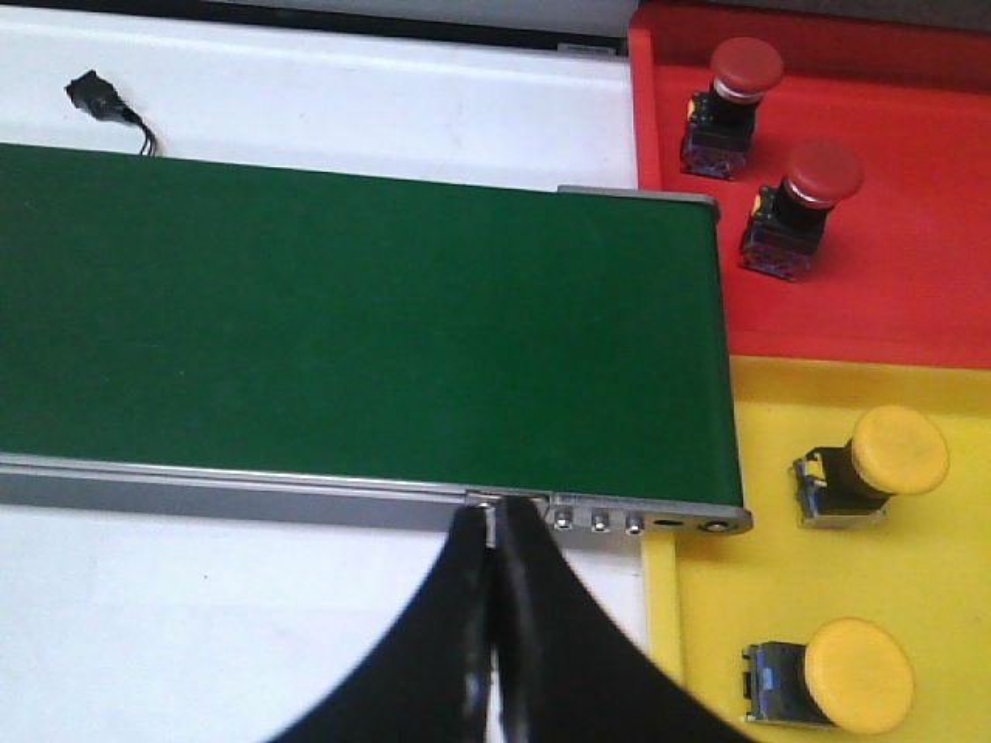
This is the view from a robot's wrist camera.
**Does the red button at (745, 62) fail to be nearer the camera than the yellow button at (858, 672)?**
Yes

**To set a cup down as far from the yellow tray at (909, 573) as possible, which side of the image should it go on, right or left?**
Left

